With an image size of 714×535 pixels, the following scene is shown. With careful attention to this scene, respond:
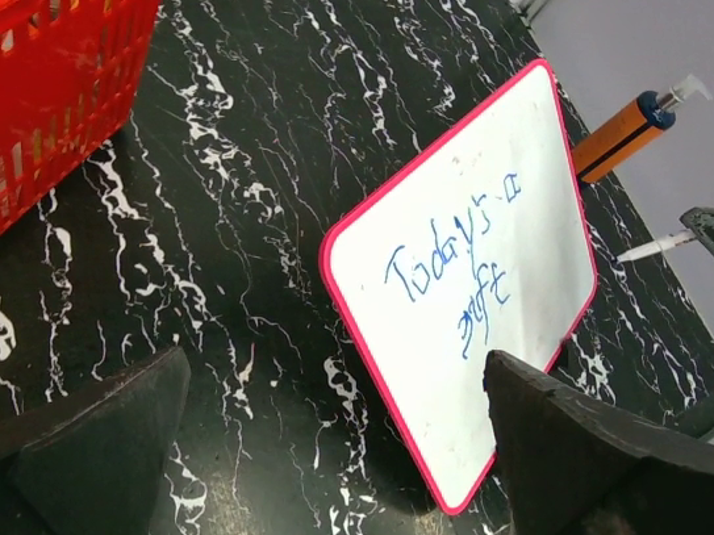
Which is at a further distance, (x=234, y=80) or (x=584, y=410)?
(x=234, y=80)

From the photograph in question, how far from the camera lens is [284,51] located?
2.013 ft

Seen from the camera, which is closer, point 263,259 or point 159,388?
point 159,388

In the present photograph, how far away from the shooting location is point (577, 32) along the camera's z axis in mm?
874

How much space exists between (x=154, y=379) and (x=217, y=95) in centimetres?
48.2

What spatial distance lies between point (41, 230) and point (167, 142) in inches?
5.70

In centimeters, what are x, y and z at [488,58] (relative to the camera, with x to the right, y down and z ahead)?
(19.8, -31.5, 79.2)

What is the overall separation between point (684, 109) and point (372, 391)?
638 mm

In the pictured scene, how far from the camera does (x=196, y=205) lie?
1.563 ft

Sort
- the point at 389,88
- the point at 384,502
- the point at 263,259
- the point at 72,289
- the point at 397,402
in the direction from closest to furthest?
the point at 397,402 → the point at 72,289 → the point at 384,502 → the point at 263,259 → the point at 389,88

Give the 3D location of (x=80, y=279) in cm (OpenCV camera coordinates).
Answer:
(-22.3, 1.0, 40.3)

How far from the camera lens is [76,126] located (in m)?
0.39

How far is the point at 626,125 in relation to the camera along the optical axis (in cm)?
66.3

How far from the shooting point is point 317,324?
476mm

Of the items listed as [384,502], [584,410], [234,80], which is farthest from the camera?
[234,80]

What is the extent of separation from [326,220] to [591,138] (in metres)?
0.41

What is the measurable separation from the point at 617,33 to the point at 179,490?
880 mm

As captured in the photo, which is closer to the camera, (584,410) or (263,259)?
(584,410)

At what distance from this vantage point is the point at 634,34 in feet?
2.63

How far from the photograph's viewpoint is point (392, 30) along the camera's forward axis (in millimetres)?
720

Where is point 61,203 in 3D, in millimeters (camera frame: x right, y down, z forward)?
(-250, -54, 424)

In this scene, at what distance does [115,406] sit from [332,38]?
2.111ft

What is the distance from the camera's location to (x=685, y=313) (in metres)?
0.73
